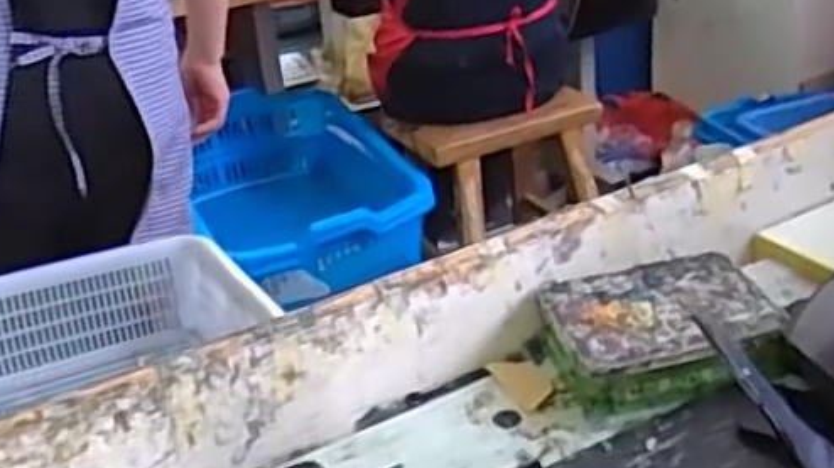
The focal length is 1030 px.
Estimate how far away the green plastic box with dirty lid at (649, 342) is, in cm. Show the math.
Edge pixels: (544, 356), (783, 307)
Real size ≈ 17.6 cm
Size in pixels = sqrt((783 - 544)^2 + (356 - 307)^2) = 244 px
Distance = focal length * real size / size in pixels = 1030 * 17.6 / 244 = 74.3 cm
